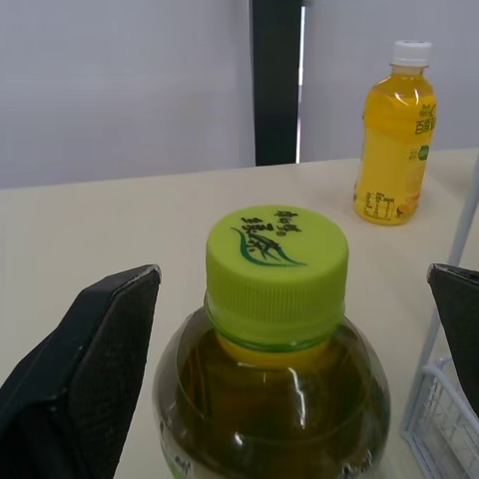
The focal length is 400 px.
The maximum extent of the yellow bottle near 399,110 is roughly 6.2 inches.
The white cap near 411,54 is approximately 0.8 inches in width.
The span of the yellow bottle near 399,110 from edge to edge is 2.3 inches.
